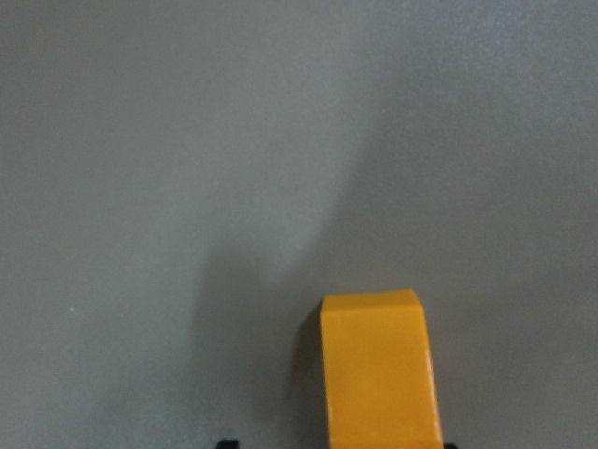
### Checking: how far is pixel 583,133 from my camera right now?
14.0 centimeters.

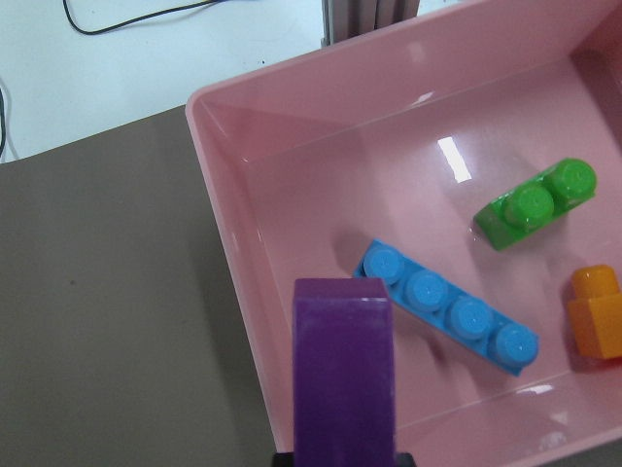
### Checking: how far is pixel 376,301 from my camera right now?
11.1 centimeters.

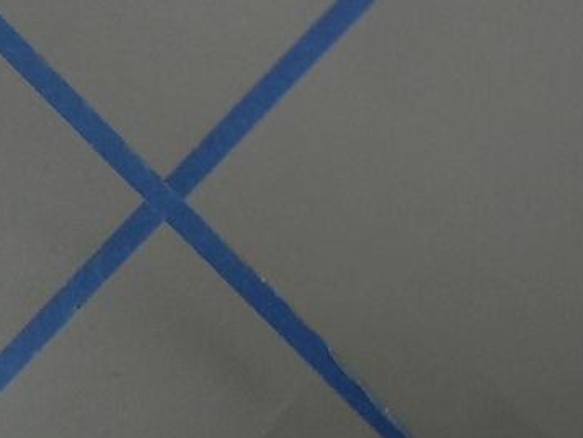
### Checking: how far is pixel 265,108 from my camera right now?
26.4 centimeters.

